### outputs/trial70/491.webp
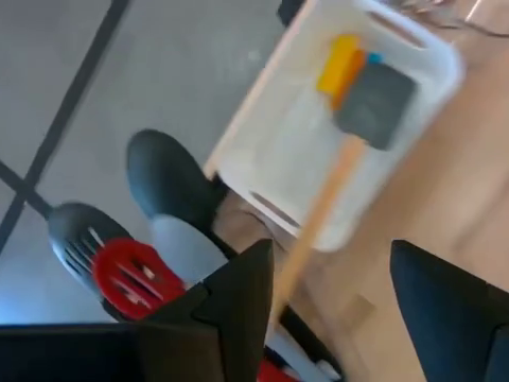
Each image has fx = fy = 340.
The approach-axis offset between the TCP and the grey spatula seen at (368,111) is 0.244 m.
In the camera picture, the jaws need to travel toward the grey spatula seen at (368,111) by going up.
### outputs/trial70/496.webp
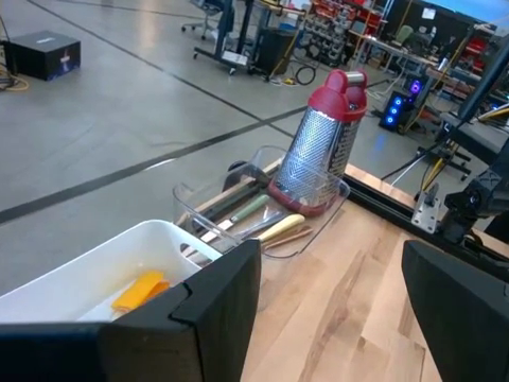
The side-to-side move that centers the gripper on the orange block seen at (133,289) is 0.201 m left.
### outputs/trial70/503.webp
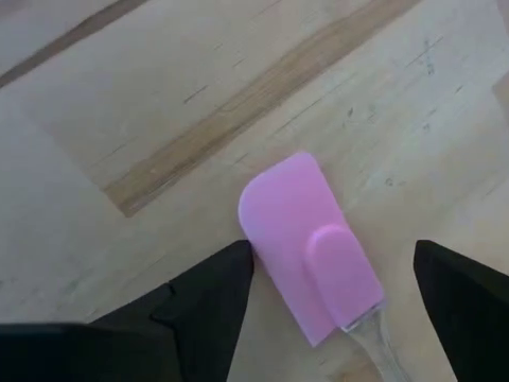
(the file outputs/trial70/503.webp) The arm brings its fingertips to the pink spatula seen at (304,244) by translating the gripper 0.009 m left, 0.001 m up and 0.005 m forward.
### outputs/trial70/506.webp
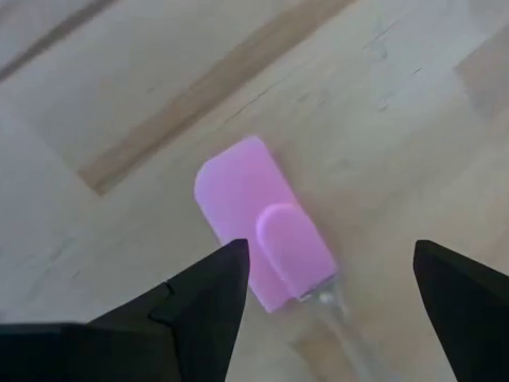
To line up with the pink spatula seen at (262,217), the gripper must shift left.
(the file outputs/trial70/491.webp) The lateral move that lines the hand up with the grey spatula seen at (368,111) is 0.054 m right.
